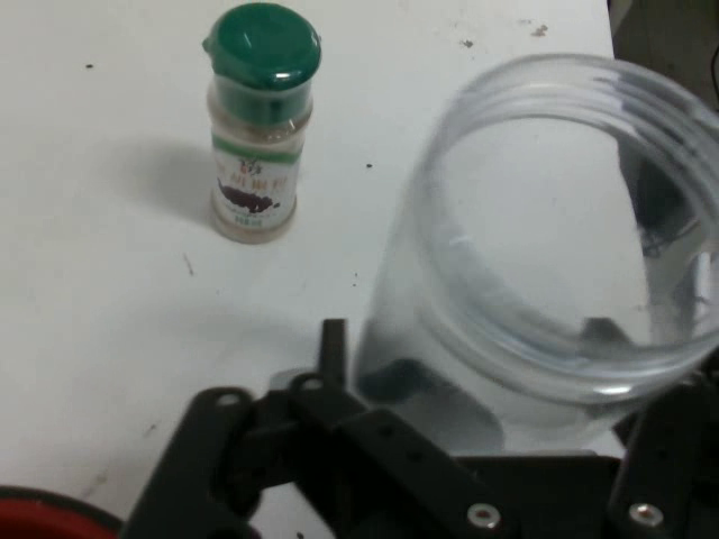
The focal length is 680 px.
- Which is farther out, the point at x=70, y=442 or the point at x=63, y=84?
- the point at x=63, y=84
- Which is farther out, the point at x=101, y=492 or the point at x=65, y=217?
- the point at x=65, y=217
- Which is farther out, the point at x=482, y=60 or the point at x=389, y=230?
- the point at x=482, y=60
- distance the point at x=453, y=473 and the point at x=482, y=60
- approx. 32.1 cm
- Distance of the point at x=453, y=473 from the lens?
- approx. 10.2 cm
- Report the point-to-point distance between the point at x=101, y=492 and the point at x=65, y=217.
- approx. 12.0 cm
